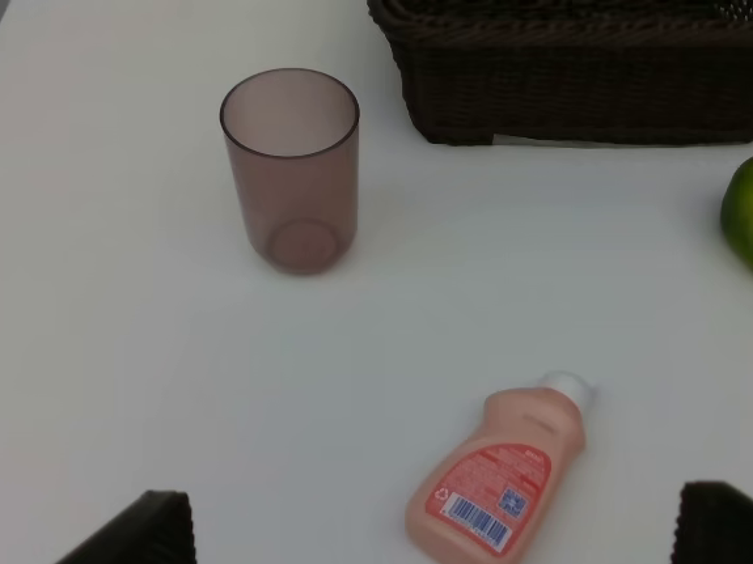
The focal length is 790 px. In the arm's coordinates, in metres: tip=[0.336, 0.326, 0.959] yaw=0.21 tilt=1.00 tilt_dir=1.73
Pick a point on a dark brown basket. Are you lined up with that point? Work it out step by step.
Dark brown basket: pixel (575, 71)
Where the gripper would land if it went straight down: below the image
Offset right in the image ≈ 0.111 m
Offset up in the image ≈ 0.340 m
Image right, in the arm's axes = (cos(yaw), sin(yaw)) = (cos(0.21), sin(0.21)) = (0.978, 0.208)
Image up, in the arm's axes = (-sin(yaw), cos(yaw)) = (-0.208, 0.978)
Move = offset right × image right + offset up × image up = 0.111 × (0.978, 0.208) + 0.340 × (-0.208, 0.978) = (0.038, 0.356) m
New position = tip + move = (0.336, 0.326) + (0.038, 0.356) = (0.374, 0.682) m
Distance to move = √(0.038² + 0.356²) = 0.358 m
Lined up (within 0.02 m)? 0.358 ≥ 0.02, so no
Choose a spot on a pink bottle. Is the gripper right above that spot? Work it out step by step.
Pink bottle: pixel (478, 509)
Where the gripper would land if it went straight down: below the image
Offset right in the image ≈ 0.045 m
Offset up in the image ≈ 0.085 m
Image right, in the arm's axes = (cos(yaw), sin(yaw)) = (cos(0.21), sin(0.21)) = (0.978, 0.208)
Image up, in the arm's axes = (-sin(yaw), cos(yaw)) = (-0.208, 0.978)
Move = offset right × image right + offset up × image up = 0.045 × (0.978, 0.208) + 0.085 × (-0.208, 0.978) = (0.026, 0.092) m
New position = tip + move = (0.336, 0.326) + (0.026, 0.092) = (0.362, 0.418) m
Distance to move = √(0.026² + 0.092²) = 0.096 m
Lined up (within 0.02 m)? 0.096 ≥ 0.02, so no
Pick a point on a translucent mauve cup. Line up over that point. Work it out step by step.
Translucent mauve cup: pixel (290, 121)
Where the gripper would land if it went straight down: below the image
Offset right in the image ≈ -0.052 m
Offset up in the image ≈ 0.292 m
Image right, in the arm's axes = (cos(yaw), sin(yaw)) = (cos(0.21), sin(0.21)) = (0.978, 0.208)
Image up, in the arm's axes = (-sin(yaw), cos(yaw)) = (-0.208, 0.978)
Move = offset right × image right + offset up × image up = -0.052 × (0.978, 0.208) + 0.292 × (-0.208, 0.978) = (-0.112, 0.275) m
New position = tip + move = (0.336, 0.326) + (-0.112, 0.275) = (0.224, 0.601) m
Distance to move = √((-0.112)² + 0.275²) = 0.297 m
Lined up to begin with (within 0.02 m)? 0.297 ≥ 0.02, so no
